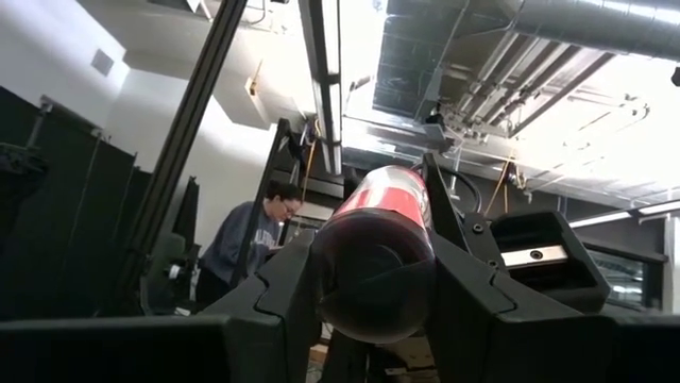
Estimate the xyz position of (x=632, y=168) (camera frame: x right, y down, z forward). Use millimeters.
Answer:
(3072, -207, 3545)

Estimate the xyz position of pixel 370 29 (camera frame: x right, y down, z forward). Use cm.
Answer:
(22.3, -111.3, 239.9)

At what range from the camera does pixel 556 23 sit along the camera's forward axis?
1.686 m

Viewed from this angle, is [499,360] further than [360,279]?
No

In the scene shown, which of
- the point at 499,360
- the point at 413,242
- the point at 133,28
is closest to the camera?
the point at 499,360

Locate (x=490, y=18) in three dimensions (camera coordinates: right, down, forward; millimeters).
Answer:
(884, -988, 1984)

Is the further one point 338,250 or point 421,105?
point 421,105

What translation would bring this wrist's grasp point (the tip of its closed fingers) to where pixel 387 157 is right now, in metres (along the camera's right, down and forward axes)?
(0.602, -0.403, 4.222)

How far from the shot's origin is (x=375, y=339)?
0.085 meters

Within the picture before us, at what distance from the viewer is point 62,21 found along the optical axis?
3100 millimetres

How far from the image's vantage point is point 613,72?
2.485 metres

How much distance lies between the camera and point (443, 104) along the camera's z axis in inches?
131.66

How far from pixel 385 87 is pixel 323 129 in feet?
2.303

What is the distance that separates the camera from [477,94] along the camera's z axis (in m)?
3.042

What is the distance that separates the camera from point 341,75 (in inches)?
96.51

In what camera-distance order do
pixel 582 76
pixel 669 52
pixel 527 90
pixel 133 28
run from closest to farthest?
1. pixel 669 52
2. pixel 582 76
3. pixel 527 90
4. pixel 133 28

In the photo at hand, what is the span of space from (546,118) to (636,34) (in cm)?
162.0

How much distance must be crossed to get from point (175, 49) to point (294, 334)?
407.6 centimetres

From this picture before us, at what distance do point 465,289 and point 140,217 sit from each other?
0.613 meters

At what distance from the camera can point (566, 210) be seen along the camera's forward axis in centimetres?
435.2

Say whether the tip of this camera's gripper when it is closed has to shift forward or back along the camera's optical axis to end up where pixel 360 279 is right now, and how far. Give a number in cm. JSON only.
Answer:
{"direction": "back", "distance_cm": 2.7}

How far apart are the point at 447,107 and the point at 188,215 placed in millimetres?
2862

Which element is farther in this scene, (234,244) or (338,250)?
(234,244)

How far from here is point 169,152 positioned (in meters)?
0.598

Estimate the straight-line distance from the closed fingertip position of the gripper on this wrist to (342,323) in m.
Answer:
0.030

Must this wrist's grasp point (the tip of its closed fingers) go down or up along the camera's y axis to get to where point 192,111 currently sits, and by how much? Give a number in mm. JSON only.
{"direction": "up", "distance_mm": 159}

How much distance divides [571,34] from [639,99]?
1.524 m
